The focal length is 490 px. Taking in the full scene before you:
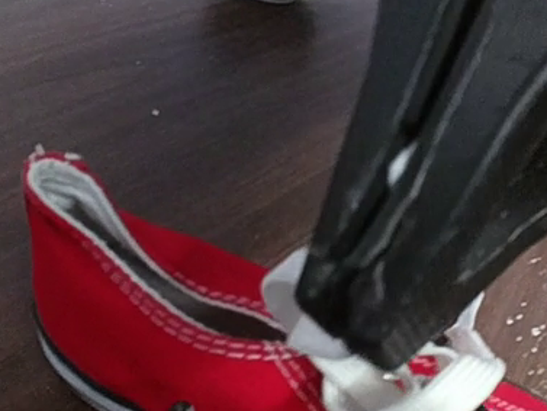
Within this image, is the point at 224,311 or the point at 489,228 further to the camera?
the point at 224,311

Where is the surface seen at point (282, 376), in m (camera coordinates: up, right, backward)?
(-0.038, 0.001, -0.105)

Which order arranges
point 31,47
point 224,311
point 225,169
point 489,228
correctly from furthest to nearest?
1. point 31,47
2. point 225,169
3. point 224,311
4. point 489,228

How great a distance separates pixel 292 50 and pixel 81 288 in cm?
27.5

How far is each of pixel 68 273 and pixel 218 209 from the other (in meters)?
0.109

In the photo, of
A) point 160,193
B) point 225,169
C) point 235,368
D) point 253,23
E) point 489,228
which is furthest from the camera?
point 253,23

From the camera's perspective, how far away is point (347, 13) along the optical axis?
0.426 metres

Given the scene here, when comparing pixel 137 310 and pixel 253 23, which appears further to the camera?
pixel 253 23

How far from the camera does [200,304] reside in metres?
0.127

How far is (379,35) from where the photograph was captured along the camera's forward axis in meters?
0.063

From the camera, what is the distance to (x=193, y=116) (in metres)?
0.269

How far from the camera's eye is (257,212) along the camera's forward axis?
0.752 feet

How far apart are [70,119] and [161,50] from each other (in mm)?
95

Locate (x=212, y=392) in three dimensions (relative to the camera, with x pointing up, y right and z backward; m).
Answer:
(-0.043, -0.015, -0.108)

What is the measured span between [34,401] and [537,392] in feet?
0.662

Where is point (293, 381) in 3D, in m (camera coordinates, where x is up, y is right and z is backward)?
(-0.039, 0.004, -0.105)

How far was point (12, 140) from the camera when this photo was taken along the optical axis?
8.91 inches

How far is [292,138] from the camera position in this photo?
0.900 ft

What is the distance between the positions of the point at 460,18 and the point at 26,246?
0.187 meters

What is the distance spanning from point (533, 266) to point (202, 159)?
187 mm

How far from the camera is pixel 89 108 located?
10.05 inches

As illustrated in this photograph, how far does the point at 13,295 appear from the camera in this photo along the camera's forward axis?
0.171 m
